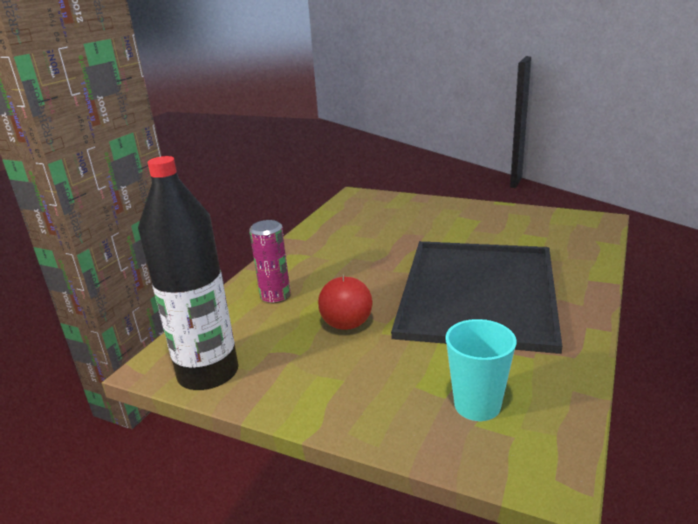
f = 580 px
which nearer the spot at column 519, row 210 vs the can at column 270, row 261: The can at column 270, row 261
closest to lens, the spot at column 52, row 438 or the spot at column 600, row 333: The spot at column 600, row 333
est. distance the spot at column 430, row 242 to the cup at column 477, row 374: 19 in
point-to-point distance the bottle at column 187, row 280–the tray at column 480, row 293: 19 in
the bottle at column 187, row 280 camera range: 28 in
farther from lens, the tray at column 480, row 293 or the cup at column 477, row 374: The tray
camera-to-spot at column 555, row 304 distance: 35 in
